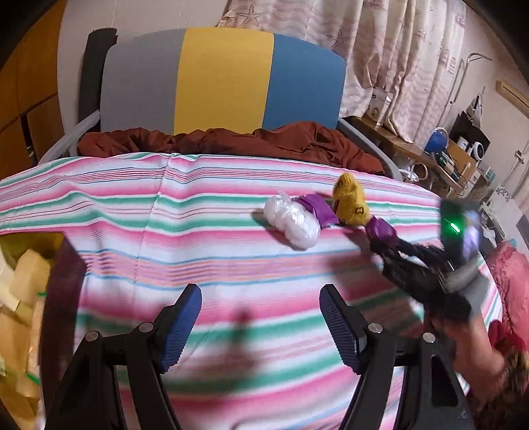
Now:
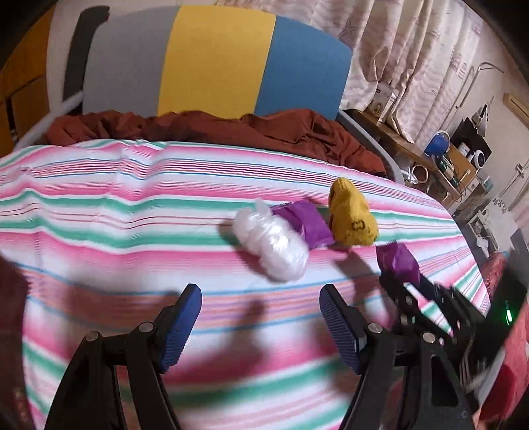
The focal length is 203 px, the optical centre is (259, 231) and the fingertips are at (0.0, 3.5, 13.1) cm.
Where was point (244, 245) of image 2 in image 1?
[273, 224]
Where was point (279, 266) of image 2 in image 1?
[299, 236]
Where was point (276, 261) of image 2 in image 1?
[297, 232]
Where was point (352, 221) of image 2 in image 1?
[354, 207]
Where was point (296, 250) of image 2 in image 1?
[310, 223]
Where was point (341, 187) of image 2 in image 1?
[344, 180]
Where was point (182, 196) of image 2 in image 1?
[220, 194]
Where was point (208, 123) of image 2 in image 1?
[230, 138]
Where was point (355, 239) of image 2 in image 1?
[356, 221]
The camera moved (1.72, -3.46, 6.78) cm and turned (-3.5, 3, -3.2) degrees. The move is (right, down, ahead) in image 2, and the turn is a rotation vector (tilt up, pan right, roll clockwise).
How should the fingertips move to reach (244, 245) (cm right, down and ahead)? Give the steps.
In image 1: (273, 224)
Lens distortion: small
Corrected for the turn = (273, 224) rotated by (3.5, -3, 3.2) degrees = (263, 212)
Disparity in y = 212 - 245 = -33 px
Pixels from centre = 212 - 231 = -19 px
Depth = (focal length × move down - pixels from centre × move ahead) / disparity = (203 × (-3.46) - (-19) × 6.78) / (-33) = (-702.38 - (-128.82)) / (-33) = -573.56 / (-33) = 17.4 cm
Right of the camera = (x - centre x) × depth / focal length = (244 - 259) × 17.4 / 203 = -1.3 cm
Down from the camera = (y - centre y) × depth / focal length = (245 - 231) × 17.4 / 203 = 1.2 cm
Offset = (right, down, depth) - fingertips = (-1.3, 1.2, 17.4) - (0.0, 3.5, 13.1) = (-1.3, -2.3, 4.3) cm
Between the fingers? no
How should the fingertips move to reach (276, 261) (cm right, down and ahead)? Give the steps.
In image 1: (297, 232)
Lens distortion: small
Corrected for the turn = (297, 232) rotated by (3.5, -3, 3.2) degrees = (286, 221)
Disparity in y = 221 - 261 = -40 px
Pixels from centre = 221 - 231 = -10 px
Depth = (focal length × move down - pixels from centre × move ahead) / disparity = (203 × (-3.46) - (-10) × 6.78) / (-40) = (-702.38 - (-67.8)) / (-40) = -634.58 / (-40) = 15.9 cm
Right of the camera = (x - centre x) × depth / focal length = (276 - 259) × 15.9 / 203 = 1.3 cm
Down from the camera = (y - centre y) × depth / focal length = (261 - 231) × 15.9 / 203 = 2.3 cm
Offset = (right, down, depth) - fingertips = (1.3, 2.3, 15.9) - (0.0, 3.5, 13.1) = (1.3, -1.2, 2.8) cm
Between the fingers? no
